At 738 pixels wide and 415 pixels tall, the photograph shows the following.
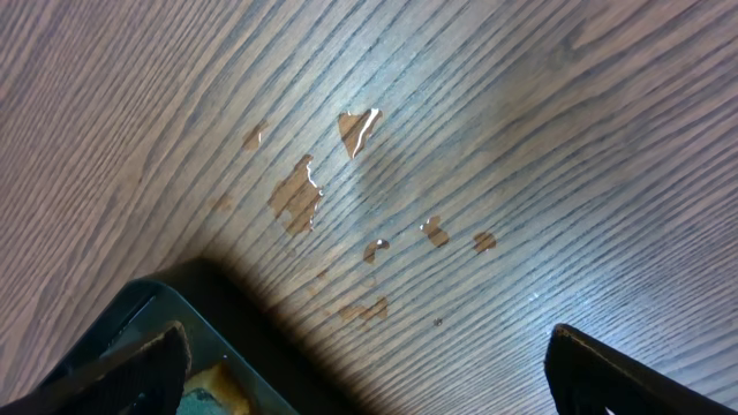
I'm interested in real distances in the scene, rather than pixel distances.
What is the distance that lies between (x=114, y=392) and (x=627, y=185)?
0.206 meters

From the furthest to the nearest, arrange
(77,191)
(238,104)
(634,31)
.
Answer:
(77,191)
(238,104)
(634,31)

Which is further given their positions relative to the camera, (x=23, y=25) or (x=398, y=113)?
(x=23, y=25)

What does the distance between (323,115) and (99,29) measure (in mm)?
136

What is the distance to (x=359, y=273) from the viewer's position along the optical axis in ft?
0.710

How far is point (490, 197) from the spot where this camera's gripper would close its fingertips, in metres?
0.120

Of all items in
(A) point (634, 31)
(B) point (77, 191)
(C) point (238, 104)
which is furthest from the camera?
(B) point (77, 191)

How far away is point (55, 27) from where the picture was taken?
0.210 metres

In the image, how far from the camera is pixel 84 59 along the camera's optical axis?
0.213 m

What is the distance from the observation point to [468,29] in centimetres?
17.0

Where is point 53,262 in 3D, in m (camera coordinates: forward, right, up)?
(0.263, -0.222, -0.040)

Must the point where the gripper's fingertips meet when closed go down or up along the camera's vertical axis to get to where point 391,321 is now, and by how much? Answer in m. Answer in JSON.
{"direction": "down", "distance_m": 0.033}

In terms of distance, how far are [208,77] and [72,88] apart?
0.091m

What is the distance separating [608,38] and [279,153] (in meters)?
0.164

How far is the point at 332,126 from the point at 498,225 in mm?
100

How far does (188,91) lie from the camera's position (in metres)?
0.205

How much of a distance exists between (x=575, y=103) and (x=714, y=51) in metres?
0.054

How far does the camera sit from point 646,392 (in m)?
0.063

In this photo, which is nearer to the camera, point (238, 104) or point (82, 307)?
point (238, 104)

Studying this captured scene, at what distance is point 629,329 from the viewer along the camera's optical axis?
19.5cm

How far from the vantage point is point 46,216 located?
0.826 ft

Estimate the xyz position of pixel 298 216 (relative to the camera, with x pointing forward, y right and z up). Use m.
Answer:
(0.214, -0.039, -0.006)

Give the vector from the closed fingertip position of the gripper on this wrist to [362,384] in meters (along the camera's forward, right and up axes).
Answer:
(0.144, -0.002, -0.080)

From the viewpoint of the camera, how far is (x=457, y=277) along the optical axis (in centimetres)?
20.5

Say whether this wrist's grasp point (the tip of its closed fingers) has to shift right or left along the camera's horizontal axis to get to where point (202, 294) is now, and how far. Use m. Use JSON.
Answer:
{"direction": "left", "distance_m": 0.090}

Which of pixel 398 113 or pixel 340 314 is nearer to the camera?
pixel 398 113

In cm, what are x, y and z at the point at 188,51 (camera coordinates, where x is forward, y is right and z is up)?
(19.9, -9.5, 8.3)
